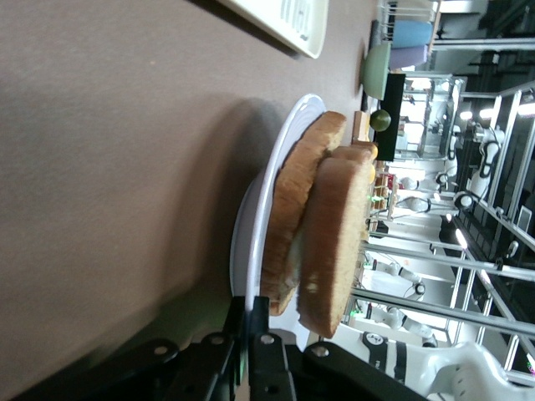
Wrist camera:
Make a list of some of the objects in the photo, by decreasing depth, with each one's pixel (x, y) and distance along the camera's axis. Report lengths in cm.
green lime: [380, 119]; 99.2 cm
light green bowl: [374, 68]; 76.0 cm
bread slice: [360, 151]; 20.1 cm
bread slice: [293, 183]; 16.5 cm
bread slice: [333, 222]; 15.7 cm

